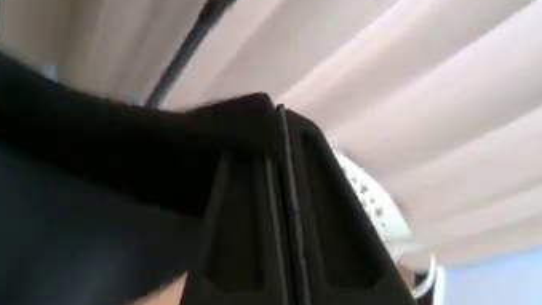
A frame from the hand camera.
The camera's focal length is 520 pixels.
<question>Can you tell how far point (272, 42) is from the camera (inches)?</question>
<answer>From the lens, point (272, 42) is about 41.4in away.</answer>
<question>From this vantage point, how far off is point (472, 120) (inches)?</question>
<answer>Looking through the camera, point (472, 120) is about 41.6in away.</answer>
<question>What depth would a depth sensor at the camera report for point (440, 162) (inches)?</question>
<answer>The camera sees point (440, 162) at a depth of 47.0in.</answer>
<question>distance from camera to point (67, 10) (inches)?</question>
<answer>The z-distance from the camera to point (67, 10) is 43.6in.</answer>
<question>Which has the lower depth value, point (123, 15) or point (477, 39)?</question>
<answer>Depth-wise, of point (123, 15) and point (477, 39), the nearer is point (477, 39).</answer>
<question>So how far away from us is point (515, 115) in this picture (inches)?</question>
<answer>Seen from the camera, point (515, 115) lies at a depth of 39.7in.</answer>
